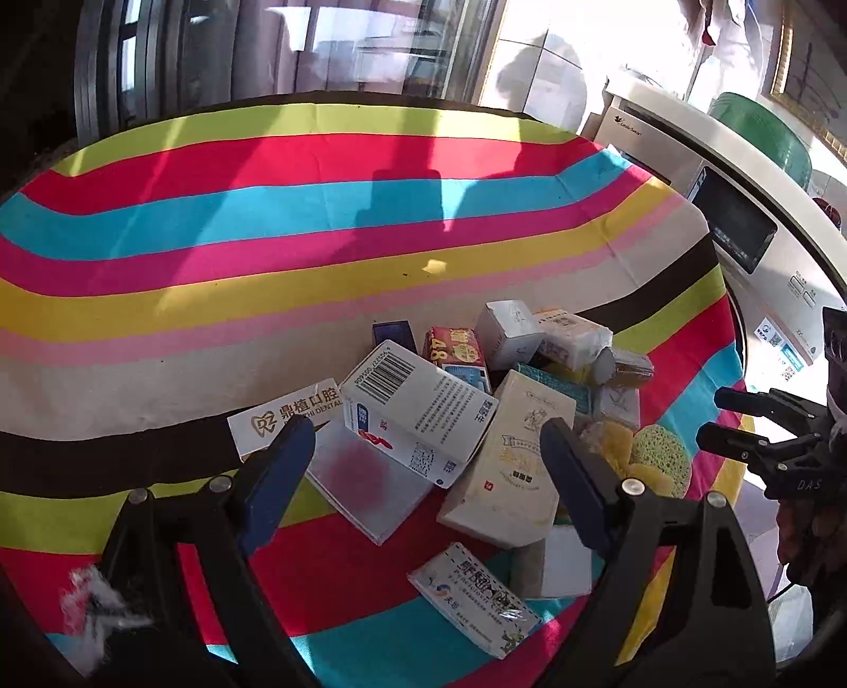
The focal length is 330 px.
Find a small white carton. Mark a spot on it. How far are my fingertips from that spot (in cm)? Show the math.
Where the fingertips would meet: pixel (426, 419), depth ≈ 13.1 cm
Small white carton: pixel (424, 416), depth ≈ 14.1 cm
Forward = object depth − fingertip depth = 14.1 − 13.1 = 1.0 cm
Right of the fingertips ≈ -0.1 cm
Down from the fingertips ≈ 0.2 cm
Total distance = √(forward² + right² + down²) = √(1.0² + (-0.1)² + 0.2²) = 1.0 cm
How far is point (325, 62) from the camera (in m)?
0.43
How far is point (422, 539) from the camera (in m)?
0.17
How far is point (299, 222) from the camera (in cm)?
29.7
